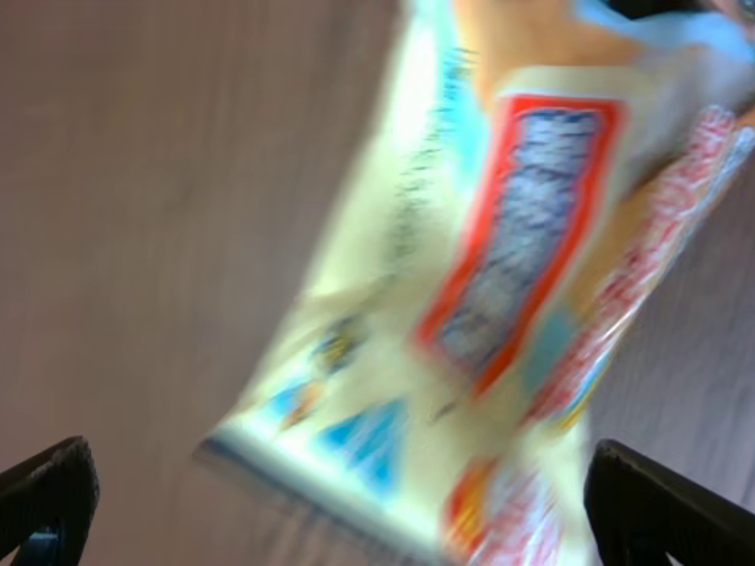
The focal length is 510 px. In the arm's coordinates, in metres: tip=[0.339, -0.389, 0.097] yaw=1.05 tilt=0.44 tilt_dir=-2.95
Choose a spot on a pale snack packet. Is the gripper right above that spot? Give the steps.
Pale snack packet: pixel (516, 269)
Going straight down, the gripper lands at: (418, 350)
Error right in the picture ≈ 0.032 m
Error up in the picture ≈ 0.032 m
Picture right, in the arm's axes = (cos(yaw), sin(yaw)) = (cos(1.05), sin(1.05)) = (0.498, 0.867)
Picture up, in the arm's axes = (-sin(yaw), cos(yaw)) = (-0.867, 0.498)
Move = error right * picture right + error up * picture up = 0.032 * (0.498, 0.867) + 0.032 * (-0.867, 0.498) = (-0.012, 0.044) m
Target = tip + move = (0.339, -0.389) + (-0.012, 0.044) = (0.327, -0.345) m
Distance to move = sqrt((-0.012)^2 + 0.044^2) = 0.046 m
Lined up (within 0.02 m)? 0.046 >= 0.02, so no
